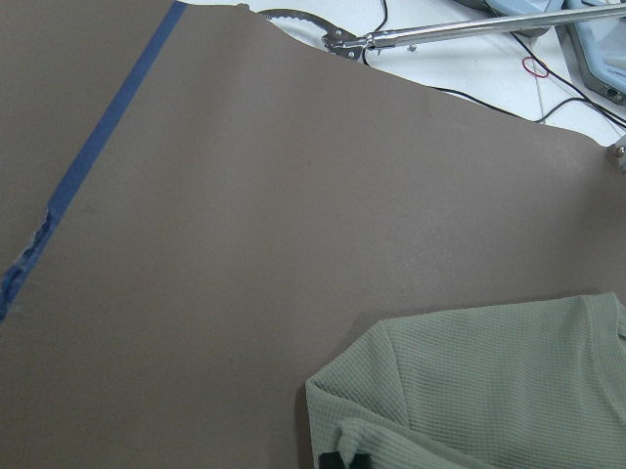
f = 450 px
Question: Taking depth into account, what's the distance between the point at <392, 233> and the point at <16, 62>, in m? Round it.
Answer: Roughly 0.25 meters.

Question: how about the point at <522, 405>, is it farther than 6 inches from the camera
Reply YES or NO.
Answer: YES

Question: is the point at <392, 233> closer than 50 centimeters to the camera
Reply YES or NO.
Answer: YES

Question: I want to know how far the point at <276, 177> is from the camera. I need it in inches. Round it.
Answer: Estimated at 11 inches.

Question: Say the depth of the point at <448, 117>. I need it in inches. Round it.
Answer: Roughly 14 inches.

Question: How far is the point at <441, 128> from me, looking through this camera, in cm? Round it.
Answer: Its depth is about 34 centimeters.

